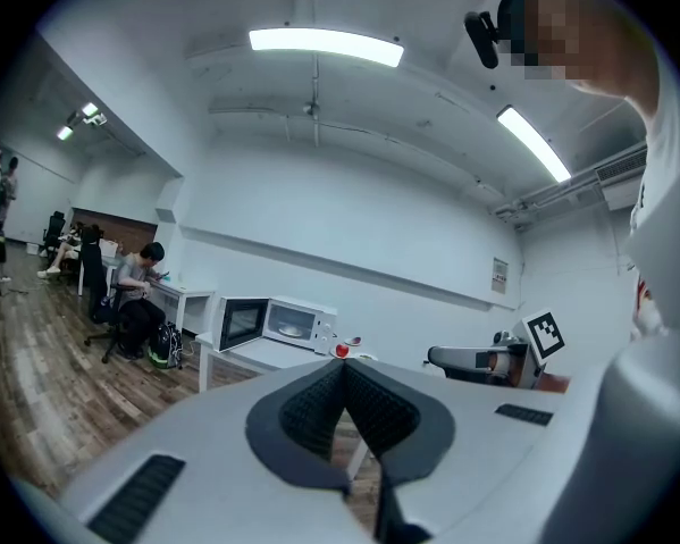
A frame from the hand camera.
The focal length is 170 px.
Check whether the distance from the camera to the spot at (234,235) exceeds 3 feet. Yes or no?
yes
i need the depth for the microwave near (282,323)
around 3.4 feet
Report the depth value at the spot at (441,168).
around 6.7 feet
The spot at (357,198) — depth?
around 6.9 feet
Camera-to-spot at (470,311) range?
around 7.3 feet
What's the distance from my viewpoint to the spot at (209,155)?
around 6.5 feet
